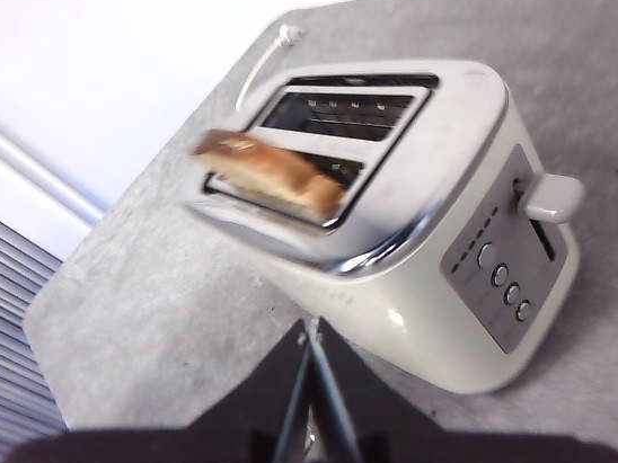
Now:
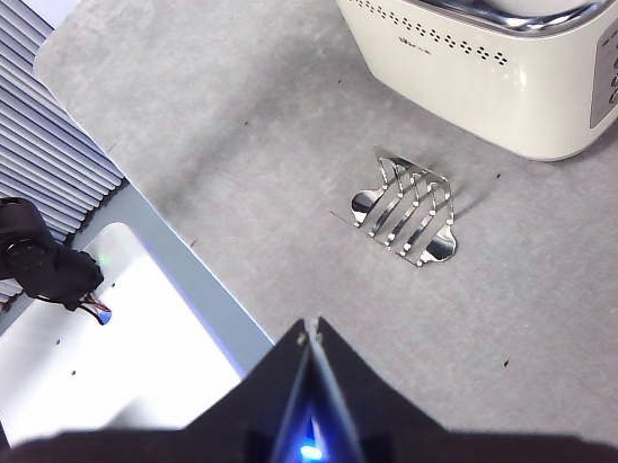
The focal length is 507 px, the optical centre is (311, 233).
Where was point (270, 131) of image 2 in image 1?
[206, 371]
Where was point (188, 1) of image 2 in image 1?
[154, 244]
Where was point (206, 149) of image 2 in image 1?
[146, 397]
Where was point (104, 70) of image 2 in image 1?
[76, 319]
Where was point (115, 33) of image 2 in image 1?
[92, 281]
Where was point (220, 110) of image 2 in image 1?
[164, 352]
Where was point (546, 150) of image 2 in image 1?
[469, 383]
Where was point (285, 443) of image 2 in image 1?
on the gripper
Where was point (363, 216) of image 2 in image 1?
out of view
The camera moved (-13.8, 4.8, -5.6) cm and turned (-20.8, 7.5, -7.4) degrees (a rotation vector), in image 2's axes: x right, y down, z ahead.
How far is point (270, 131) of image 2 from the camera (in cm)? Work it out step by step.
Same point in image 1: (206, 371)
Lens distortion: small
With the camera's turn undone = (206, 371) rotated by (20.8, -7.5, 7.4) degrees = (132, 166)
Disparity in x = 132 - 270 = -138 px
Pixels from centre = 132 - 311 = -179 px
Depth = (focal length * move right - pixels from centre * move ahead) / disparity = (507 * (-13.8) - (-179) * (-5.6)) / (-138) = (-6996.6 - 1002.4) / (-138) = -7999 / (-138) = 58.0 cm
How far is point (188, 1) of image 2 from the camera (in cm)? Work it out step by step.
Same point in image 1: (154, 244)
Lens distortion: small
With the camera's turn undone = (154, 244) rotated by (20.8, -7.5, 7.4) degrees = (76, 20)
Disparity in x = 76 - 188 = -112 px
Pixels from centre = 76 - 311 = -235 px
Depth = (focal length * move right - pixels from centre * move ahead) / disparity = (507 * (-13.8) - (-235) * (-5.6)) / (-112) = (-6996.6 - 1316) / (-112) = -8312.6 / (-112) = 74.2 cm
